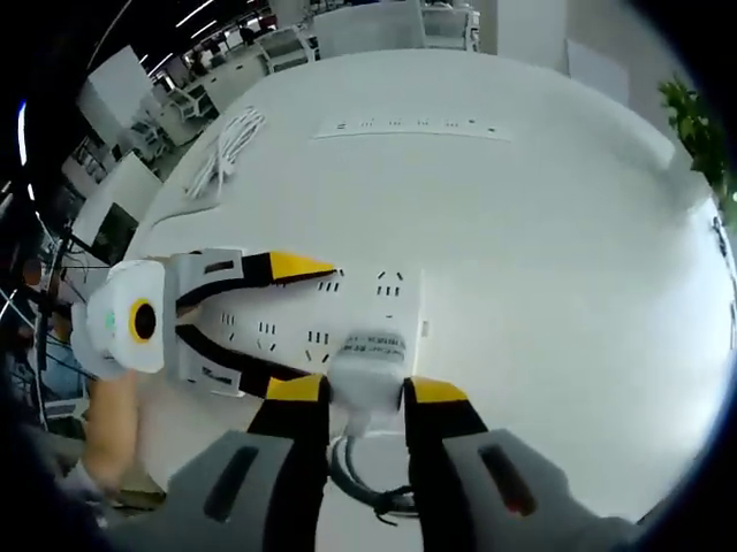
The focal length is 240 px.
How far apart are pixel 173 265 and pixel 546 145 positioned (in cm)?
48.2

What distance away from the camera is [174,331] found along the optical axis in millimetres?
140

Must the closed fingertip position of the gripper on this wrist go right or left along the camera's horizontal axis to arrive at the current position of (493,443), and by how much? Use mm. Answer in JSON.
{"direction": "right", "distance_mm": 27}

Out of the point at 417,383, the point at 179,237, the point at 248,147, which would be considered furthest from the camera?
the point at 248,147

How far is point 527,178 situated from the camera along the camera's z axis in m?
0.238

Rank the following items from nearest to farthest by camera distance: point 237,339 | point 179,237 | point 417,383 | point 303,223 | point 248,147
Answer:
point 417,383
point 237,339
point 303,223
point 179,237
point 248,147

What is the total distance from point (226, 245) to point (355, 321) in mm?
209

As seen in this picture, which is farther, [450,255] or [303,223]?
[303,223]

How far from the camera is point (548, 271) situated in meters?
0.189

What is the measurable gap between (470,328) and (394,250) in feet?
0.327

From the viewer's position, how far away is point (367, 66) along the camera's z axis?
48.1 centimetres

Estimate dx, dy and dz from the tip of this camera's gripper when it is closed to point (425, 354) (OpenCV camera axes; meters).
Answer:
(0.035, 0.010, 0.056)

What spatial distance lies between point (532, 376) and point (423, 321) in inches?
4.37

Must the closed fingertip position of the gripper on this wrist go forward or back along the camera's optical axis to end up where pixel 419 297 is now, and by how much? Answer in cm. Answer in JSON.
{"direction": "forward", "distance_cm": 5.1}

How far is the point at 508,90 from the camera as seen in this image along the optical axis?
34.6cm

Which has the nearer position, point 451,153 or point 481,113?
point 451,153

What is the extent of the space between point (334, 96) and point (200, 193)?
32.8 cm

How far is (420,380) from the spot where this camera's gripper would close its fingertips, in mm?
25

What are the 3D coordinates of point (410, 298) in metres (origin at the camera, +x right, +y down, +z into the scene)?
(0.032, 0.018, 0.179)

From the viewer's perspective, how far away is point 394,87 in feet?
1.260

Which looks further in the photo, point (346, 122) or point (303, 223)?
point (346, 122)

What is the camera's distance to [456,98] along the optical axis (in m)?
0.338

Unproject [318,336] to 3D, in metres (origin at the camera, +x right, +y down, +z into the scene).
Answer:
(-0.038, 0.048, 0.179)

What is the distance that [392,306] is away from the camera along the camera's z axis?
0.179 metres

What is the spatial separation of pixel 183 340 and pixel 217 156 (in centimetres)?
31.1

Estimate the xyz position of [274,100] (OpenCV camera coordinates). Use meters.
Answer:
(-0.237, -0.442, 0.469)

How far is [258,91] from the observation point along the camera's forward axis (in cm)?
55.9
